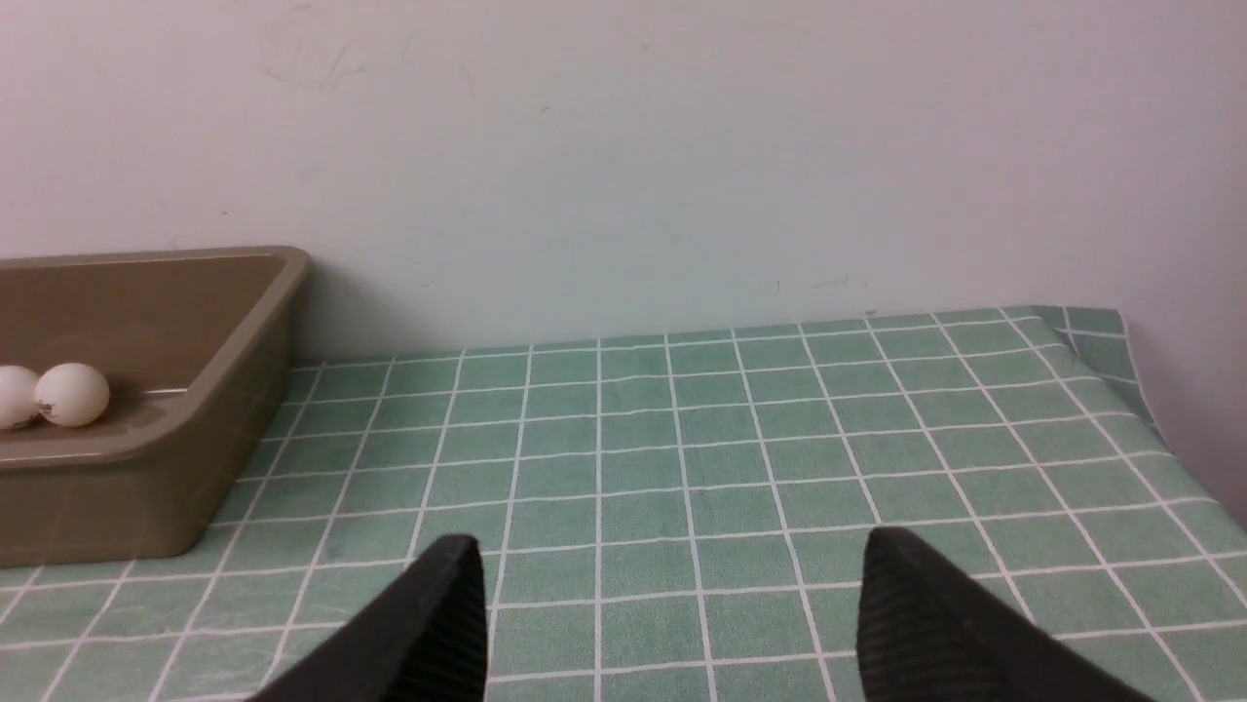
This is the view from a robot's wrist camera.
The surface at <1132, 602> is 0.0 cm above the counter.
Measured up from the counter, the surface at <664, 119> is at 15.4 cm.
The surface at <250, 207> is 11.5 cm above the counter.
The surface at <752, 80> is 17.4 cm above the counter.
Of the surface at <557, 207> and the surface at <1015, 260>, the surface at <557, 207> is higher.
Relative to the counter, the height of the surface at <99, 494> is 5.3 cm.
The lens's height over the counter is 30.1 cm.
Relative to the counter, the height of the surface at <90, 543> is 1.6 cm.
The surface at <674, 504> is 0.0 cm above the counter.
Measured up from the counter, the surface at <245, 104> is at 18.0 cm.
